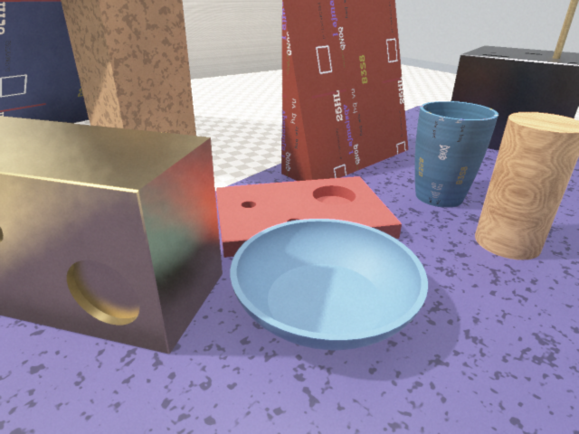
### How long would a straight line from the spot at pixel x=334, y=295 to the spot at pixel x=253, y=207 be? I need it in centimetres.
Approx. 8.2 centimeters.

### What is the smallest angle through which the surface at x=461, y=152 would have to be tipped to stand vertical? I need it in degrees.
Approx. 5°.

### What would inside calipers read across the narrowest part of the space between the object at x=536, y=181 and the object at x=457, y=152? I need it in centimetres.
Approx. 2.1 centimeters.

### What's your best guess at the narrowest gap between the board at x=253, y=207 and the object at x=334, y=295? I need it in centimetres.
Approx. 0.6 centimeters.

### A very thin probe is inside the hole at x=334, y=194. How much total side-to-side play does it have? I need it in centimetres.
Approx. 2.8 centimeters.

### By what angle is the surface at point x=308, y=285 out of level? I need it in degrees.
Approx. 0°.

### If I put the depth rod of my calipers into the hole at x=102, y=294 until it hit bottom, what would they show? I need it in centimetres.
Approx. 0.4 centimeters.

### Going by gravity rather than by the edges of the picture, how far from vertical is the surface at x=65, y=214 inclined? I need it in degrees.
Approx. 0°.

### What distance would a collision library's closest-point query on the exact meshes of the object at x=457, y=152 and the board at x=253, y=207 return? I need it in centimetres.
Approx. 3.3 centimeters.

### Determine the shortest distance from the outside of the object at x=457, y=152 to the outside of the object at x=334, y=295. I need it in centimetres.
Approx. 7.9 centimeters.

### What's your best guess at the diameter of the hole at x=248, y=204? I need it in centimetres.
Approx. 0.9 centimeters.

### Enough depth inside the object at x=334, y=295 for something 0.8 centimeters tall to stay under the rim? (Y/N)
Y.

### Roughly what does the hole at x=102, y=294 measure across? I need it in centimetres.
Approx. 3.1 centimeters.

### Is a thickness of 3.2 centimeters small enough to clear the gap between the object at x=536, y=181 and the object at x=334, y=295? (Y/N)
Y.

